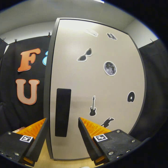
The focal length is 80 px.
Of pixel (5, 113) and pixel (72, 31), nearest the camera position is pixel (72, 31).
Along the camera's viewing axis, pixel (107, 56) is eight inches out.
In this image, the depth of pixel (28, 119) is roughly twenty-two inches.
